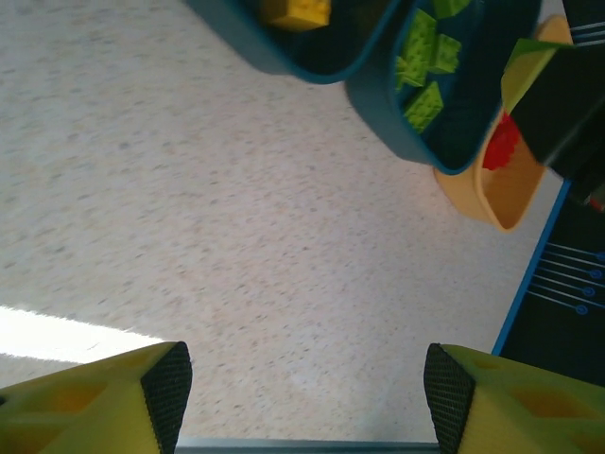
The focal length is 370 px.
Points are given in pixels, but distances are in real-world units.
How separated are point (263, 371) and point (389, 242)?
0.643 feet

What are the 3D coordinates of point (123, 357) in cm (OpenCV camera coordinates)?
(-3.9, 2.8, 7.9)

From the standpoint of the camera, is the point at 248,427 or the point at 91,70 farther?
the point at 248,427

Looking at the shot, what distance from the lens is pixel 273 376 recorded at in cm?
35.6

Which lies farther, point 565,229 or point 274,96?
point 565,229

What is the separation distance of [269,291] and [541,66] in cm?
25.1

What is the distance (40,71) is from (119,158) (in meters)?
0.06

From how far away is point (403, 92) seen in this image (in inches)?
14.64

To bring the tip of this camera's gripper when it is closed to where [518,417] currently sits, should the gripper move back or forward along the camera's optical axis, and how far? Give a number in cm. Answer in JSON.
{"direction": "back", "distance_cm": 3.6}

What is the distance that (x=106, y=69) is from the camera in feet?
0.71

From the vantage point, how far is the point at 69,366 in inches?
9.45

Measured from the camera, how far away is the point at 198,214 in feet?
0.89

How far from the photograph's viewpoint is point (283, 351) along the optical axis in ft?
1.17

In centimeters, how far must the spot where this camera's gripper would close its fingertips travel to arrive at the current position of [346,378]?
36.8

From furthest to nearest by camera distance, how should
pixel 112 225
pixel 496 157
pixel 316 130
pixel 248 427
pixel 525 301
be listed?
1. pixel 525 301
2. pixel 496 157
3. pixel 248 427
4. pixel 316 130
5. pixel 112 225

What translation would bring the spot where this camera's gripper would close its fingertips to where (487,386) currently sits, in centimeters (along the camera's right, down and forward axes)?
(3.2, -0.5, -2.7)

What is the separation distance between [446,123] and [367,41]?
187 mm

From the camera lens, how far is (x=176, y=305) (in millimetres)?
277

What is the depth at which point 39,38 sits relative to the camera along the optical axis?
19.4cm

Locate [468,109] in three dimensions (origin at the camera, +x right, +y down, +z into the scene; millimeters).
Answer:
(177, -125, 390)

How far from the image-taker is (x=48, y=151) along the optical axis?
20.8 cm

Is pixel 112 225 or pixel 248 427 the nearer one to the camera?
pixel 112 225

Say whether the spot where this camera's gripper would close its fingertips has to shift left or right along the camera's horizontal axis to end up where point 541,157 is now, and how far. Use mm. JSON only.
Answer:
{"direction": "right", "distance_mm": 120}

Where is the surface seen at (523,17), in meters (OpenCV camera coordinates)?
(0.237, -0.224, 0.391)

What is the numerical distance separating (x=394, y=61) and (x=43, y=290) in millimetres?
280

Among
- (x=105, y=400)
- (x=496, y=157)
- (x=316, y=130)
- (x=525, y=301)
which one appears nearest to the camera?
(x=105, y=400)

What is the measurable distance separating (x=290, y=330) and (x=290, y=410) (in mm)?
95
